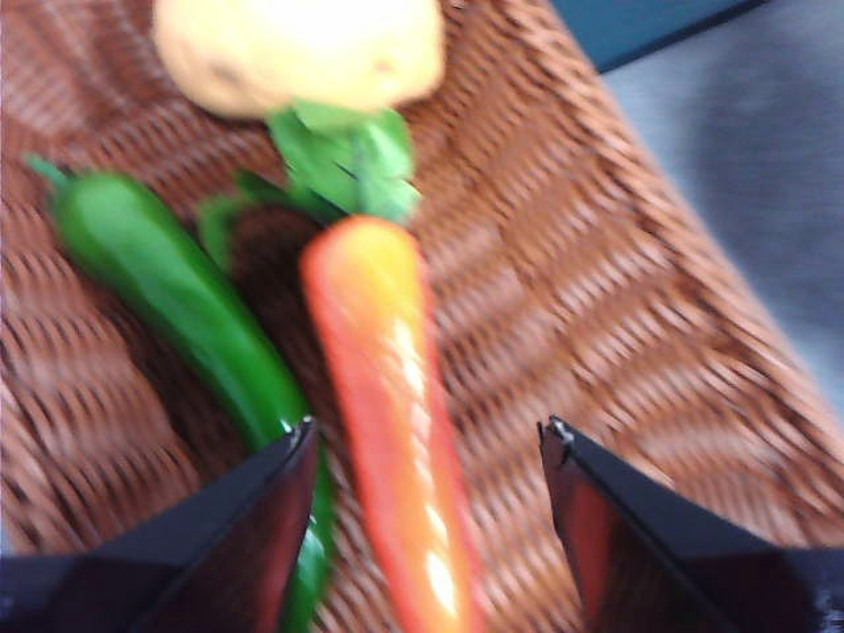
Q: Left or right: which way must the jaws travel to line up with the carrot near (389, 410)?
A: left
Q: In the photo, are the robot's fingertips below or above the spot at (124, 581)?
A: above
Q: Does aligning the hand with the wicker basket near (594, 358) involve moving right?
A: yes
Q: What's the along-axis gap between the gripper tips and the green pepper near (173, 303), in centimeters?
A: about 6.4 cm
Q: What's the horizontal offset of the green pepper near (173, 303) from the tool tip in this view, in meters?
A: left: 0.078 m
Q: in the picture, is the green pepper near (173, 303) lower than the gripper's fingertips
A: no
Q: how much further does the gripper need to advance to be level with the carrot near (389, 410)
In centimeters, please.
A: about 5.0 cm
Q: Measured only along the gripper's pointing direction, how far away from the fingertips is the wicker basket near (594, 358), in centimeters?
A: about 8.9 cm
